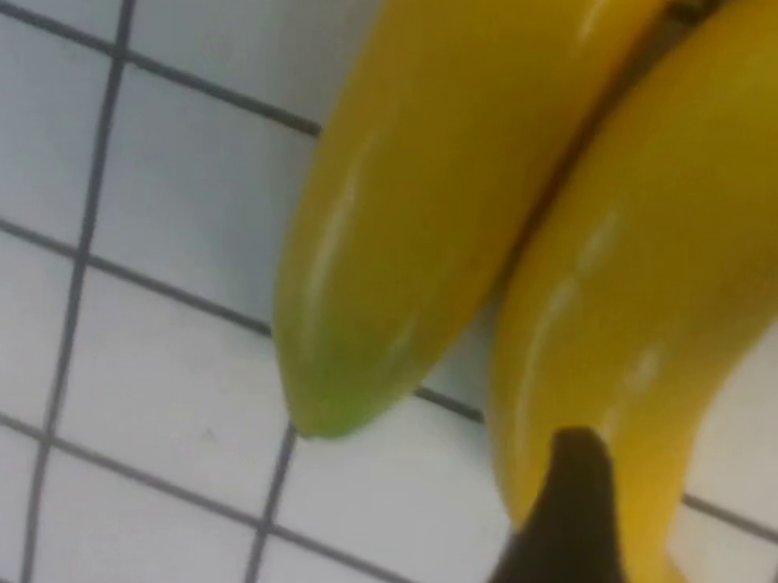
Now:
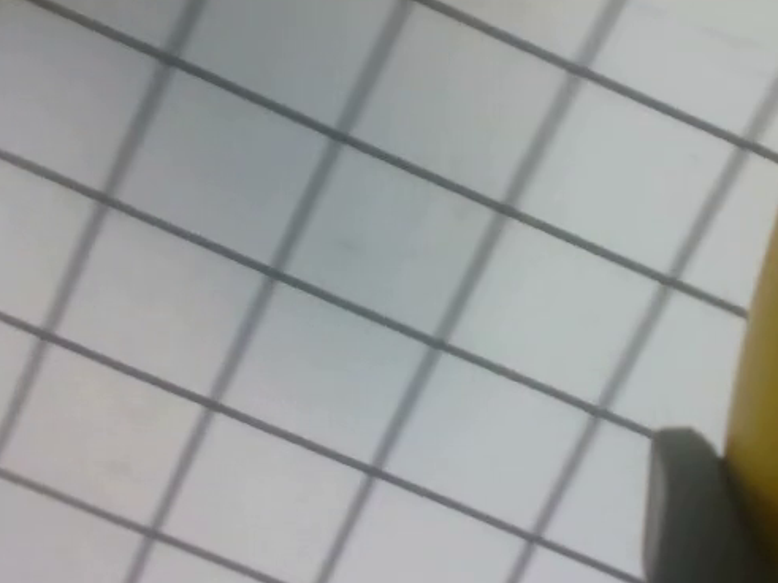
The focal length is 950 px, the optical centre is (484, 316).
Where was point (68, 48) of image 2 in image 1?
out of view
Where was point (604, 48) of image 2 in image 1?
out of view
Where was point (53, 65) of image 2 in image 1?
out of view
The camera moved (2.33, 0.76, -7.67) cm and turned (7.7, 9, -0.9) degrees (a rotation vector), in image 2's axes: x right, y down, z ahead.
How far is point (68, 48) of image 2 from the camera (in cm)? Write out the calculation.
Same point in image 1: out of view, so can't triangulate
Depth: about 22.9 cm
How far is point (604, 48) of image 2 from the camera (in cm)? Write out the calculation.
Same point in image 1: out of view, so can't triangulate
Depth: about 23.8 cm
